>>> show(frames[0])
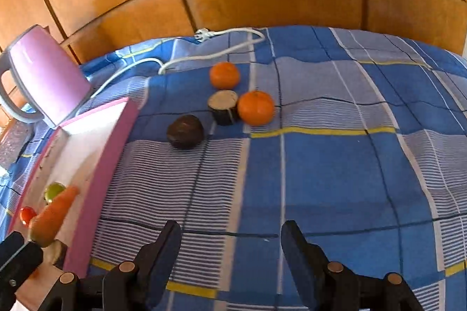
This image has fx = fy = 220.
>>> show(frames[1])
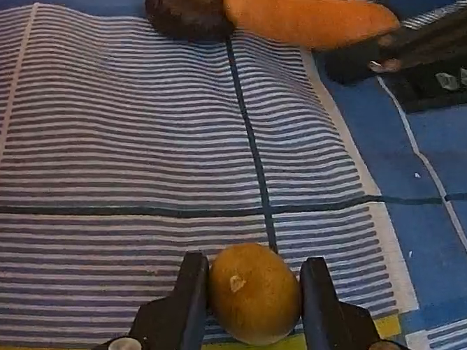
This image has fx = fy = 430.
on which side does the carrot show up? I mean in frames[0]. left
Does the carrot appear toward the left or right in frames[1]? right
